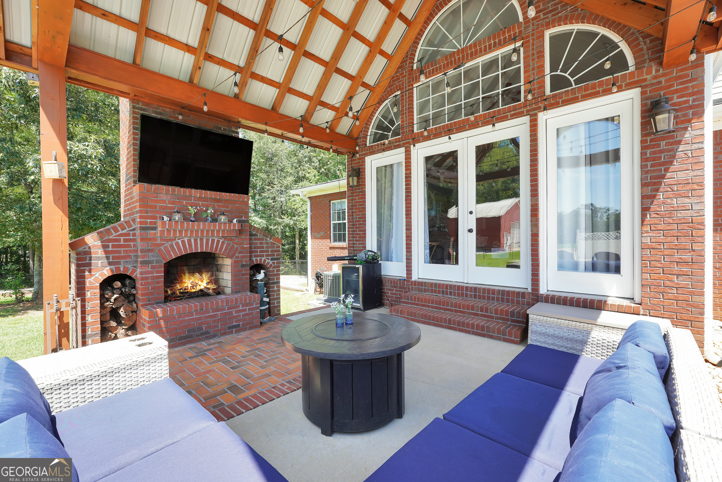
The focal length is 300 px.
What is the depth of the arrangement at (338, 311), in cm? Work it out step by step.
Edge pixels: (336, 301), (342, 327)
Real span ~ 22.8 cm
Span in the image = sqrt((342 - 336)**2 + (327 - 301)**2) = 27 px
Distance from the camera = focal length * real span / span in the image = 300 * 22.8 / 27 = 253.3 cm
